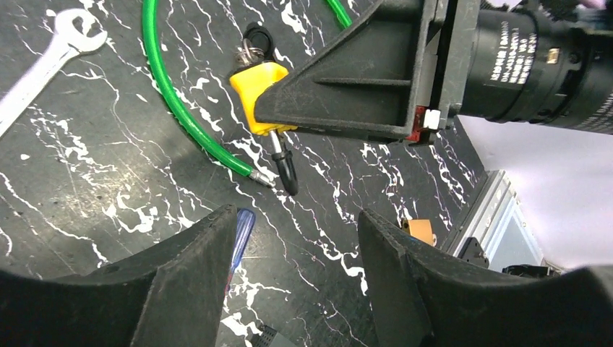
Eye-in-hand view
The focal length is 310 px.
Estimate depth: the padlock at (261, 82). Answer in inches.
It's about 7 inches away.
i need the depth for the spot at pixel (230, 237)
Answer in inches.
5 inches from the camera.
6 inches: is the spot at pixel (149, 26) farther than that from the camera?
yes
